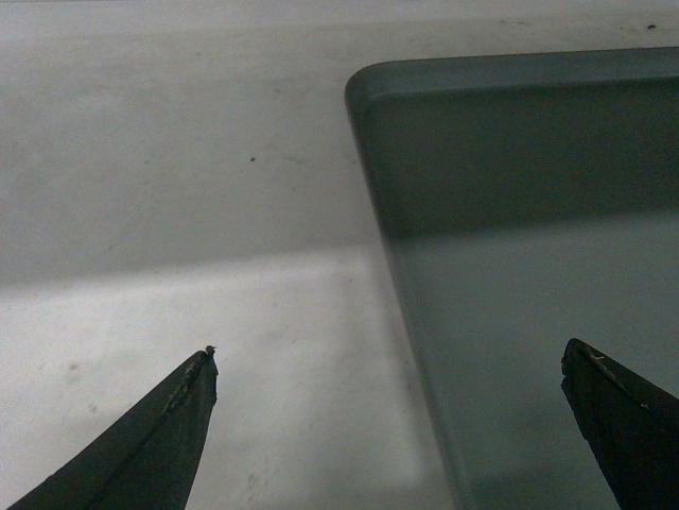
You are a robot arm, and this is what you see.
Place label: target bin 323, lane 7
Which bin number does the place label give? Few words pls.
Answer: Bin 323
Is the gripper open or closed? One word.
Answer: Open
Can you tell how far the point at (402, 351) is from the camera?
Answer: Approx. 5.9 inches.
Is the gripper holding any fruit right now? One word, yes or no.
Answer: No
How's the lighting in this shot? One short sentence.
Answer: It's dim and uneven, with a shadow across the upper part and a brighter area below.
